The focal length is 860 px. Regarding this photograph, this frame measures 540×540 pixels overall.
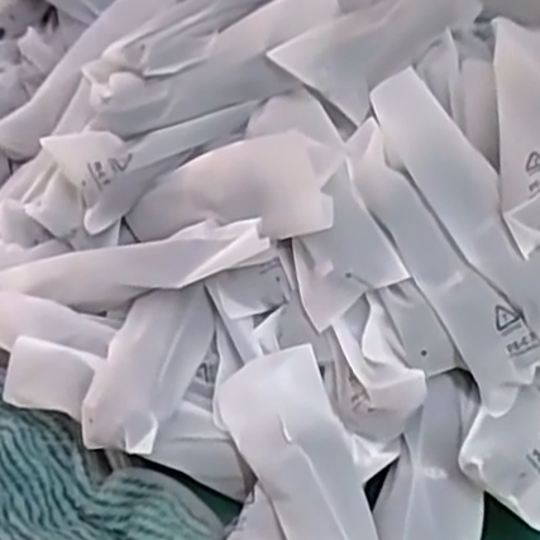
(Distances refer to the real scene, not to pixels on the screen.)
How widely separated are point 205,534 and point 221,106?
229 millimetres

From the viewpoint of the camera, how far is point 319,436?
406 millimetres

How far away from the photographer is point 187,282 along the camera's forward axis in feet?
1.410

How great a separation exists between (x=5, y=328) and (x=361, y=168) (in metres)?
0.200

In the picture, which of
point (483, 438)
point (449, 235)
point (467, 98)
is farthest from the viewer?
point (467, 98)

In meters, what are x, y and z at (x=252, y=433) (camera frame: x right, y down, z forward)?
(-0.008, 0.076, 0.399)

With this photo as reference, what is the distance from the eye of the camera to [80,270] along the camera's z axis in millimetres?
449

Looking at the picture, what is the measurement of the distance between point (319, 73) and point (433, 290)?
5.35 inches

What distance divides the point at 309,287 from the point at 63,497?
162 millimetres

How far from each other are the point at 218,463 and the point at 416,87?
0.207 m

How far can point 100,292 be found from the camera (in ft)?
1.483

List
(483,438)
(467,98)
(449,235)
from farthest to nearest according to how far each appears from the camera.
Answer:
(467,98)
(449,235)
(483,438)

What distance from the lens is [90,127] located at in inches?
19.49

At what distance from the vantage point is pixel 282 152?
41.2 centimetres

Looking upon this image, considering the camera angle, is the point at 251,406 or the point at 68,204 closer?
the point at 251,406

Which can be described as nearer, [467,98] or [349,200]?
[349,200]

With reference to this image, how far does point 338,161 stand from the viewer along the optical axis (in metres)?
0.418

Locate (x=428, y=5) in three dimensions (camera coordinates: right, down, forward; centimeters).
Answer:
(8.9, -14.9, 48.2)

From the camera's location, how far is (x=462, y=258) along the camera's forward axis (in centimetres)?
39.7

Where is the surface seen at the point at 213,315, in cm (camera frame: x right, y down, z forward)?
(-3.0, 2.4, 45.6)

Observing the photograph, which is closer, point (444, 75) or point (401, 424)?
point (401, 424)

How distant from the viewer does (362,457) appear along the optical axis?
15.92 inches
